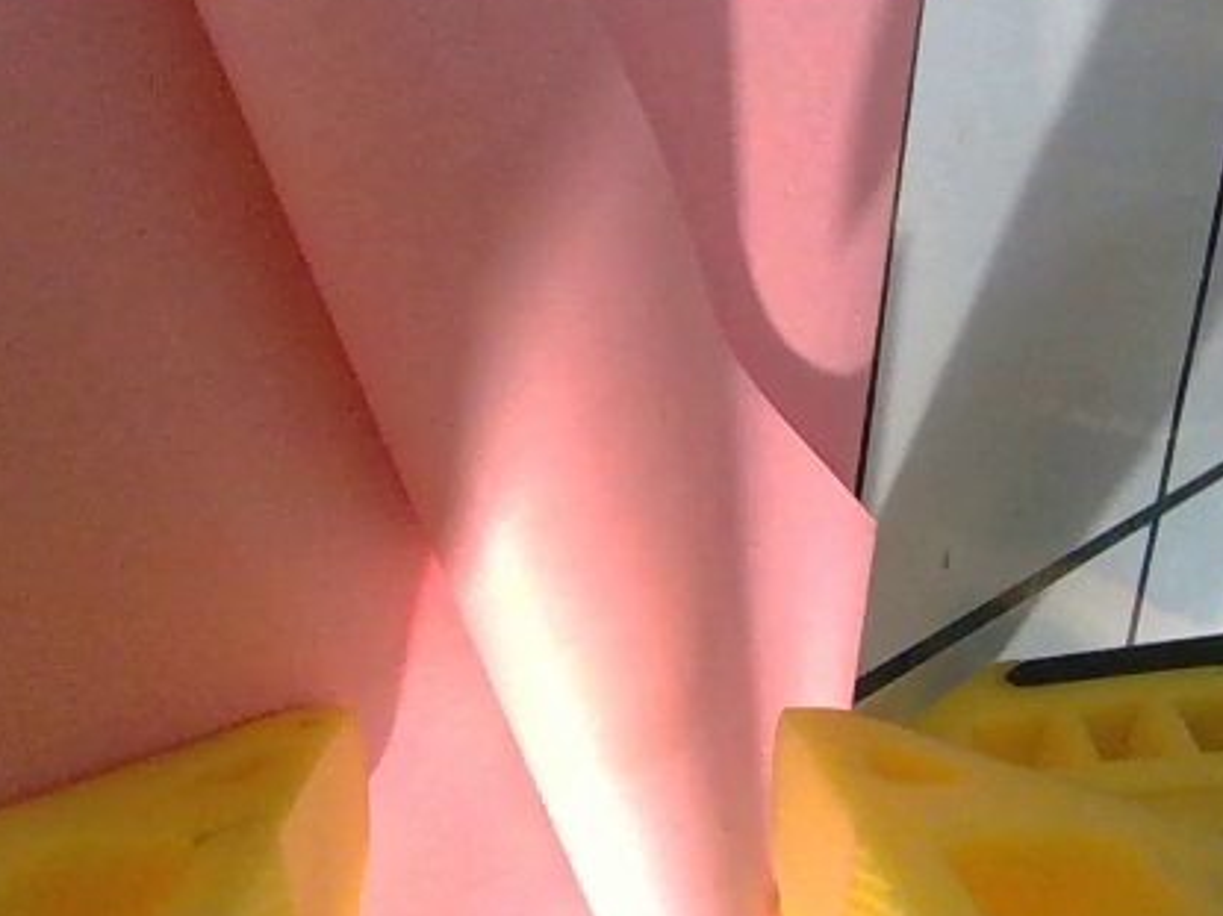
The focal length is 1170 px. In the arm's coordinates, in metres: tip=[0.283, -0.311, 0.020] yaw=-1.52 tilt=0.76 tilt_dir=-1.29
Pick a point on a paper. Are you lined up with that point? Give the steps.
Paper: pixel (184, 399)
Spot straight below the gripper: (560, 763)
Error right in the picture: about -0.023 m
Error up in the picture: about 0.034 m
Picture right, in the arm's axes = (cos(yaw), sin(yaw)) = (cos(-1.52), sin(-1.52)) = (0.051, -0.999)
Picture up, in the arm's axes = (-sin(yaw), cos(yaw)) = (0.999, 0.051)
Move = error right * picture right + error up * picture up = -0.023 * (0.051, -0.999) + 0.034 * (0.999, 0.051) = (0.033, 0.025) m
Target = tip + move = (0.283, -0.311) + (0.033, 0.025) = (0.316, -0.286) m
Distance to move = sqrt(0.033^2 + 0.025^2) = 0.041 m
Lined up (within 0.02 m)? 0.041 >= 0.02, so no
